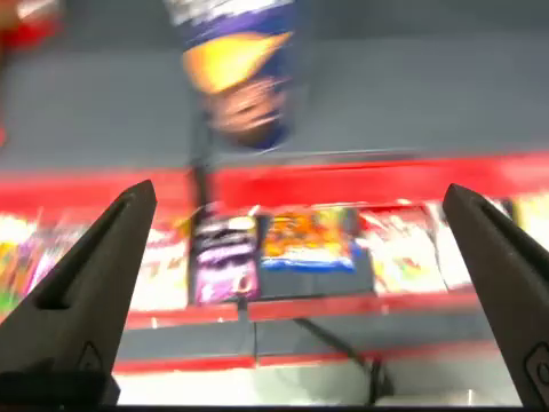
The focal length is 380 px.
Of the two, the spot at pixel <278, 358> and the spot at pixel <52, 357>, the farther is the spot at pixel <278, 358>.
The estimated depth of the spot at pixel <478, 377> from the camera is 109.1 cm.
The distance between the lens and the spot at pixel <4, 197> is 31.4 cm.
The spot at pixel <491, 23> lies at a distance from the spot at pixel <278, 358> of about 90.5 cm.
